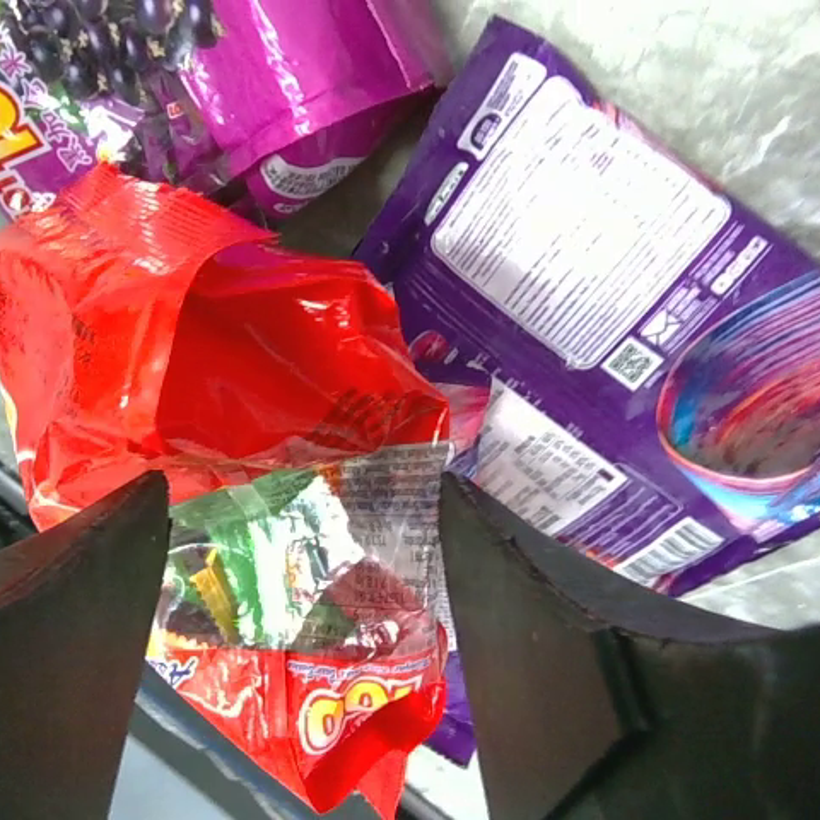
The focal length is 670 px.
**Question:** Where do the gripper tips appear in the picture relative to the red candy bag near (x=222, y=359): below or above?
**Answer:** In the picture, the gripper tips are below the red candy bag near (x=222, y=359).

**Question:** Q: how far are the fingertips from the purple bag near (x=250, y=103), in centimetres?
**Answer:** I'd put it at 10.4 cm.

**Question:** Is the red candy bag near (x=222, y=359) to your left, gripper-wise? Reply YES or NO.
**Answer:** YES

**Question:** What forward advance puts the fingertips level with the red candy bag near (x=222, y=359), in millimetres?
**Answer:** About 24 mm, forward only.

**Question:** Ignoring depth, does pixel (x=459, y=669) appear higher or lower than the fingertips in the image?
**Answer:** Pixel (x=459, y=669) is lower in the image.

